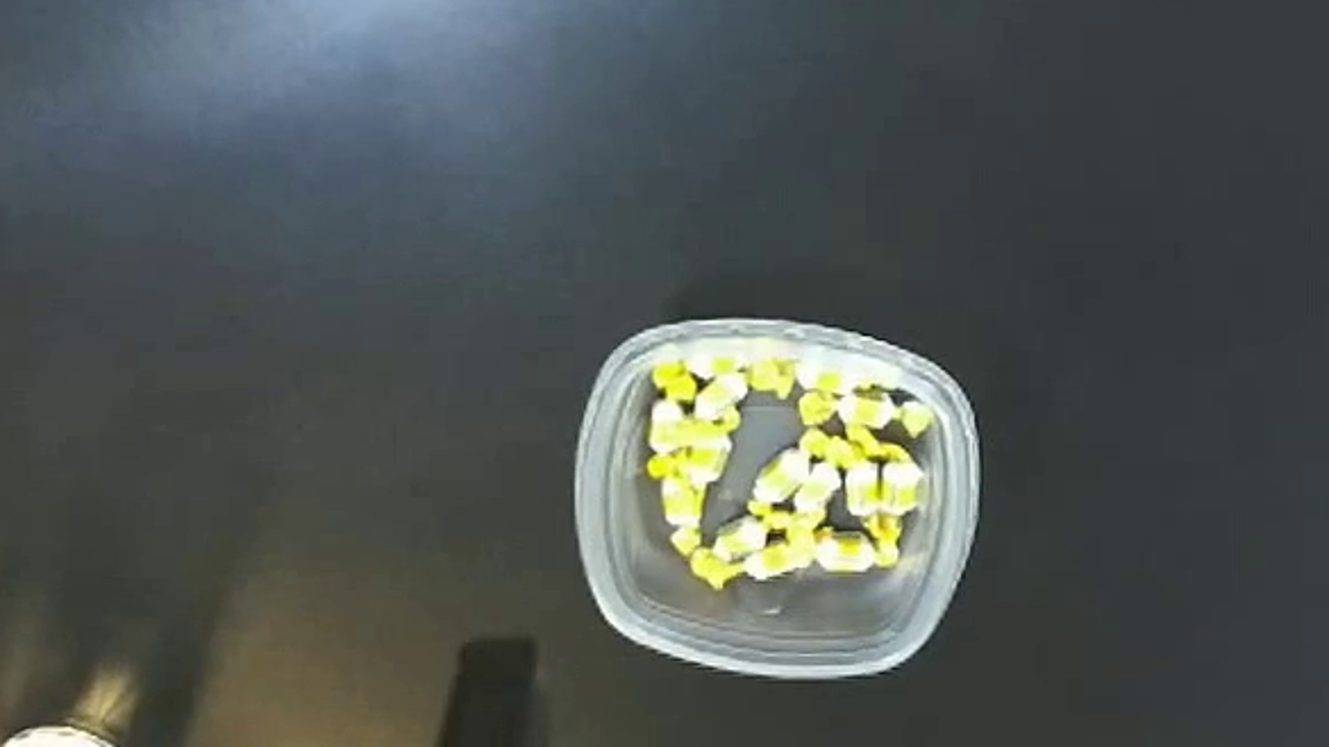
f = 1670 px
Looking at the lunchbox, how wide is it in millimeters?
Answer: roughly 178 mm
Give me the range from the camera to the lunchbox. [millimeters]
Answer: 795 mm from the camera.
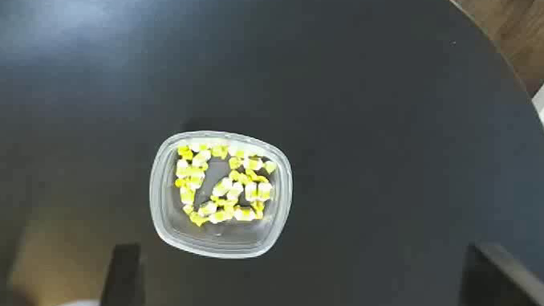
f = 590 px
Give me the range from the camera to the lunchbox. [millimeters]
Answer: 804 mm from the camera.
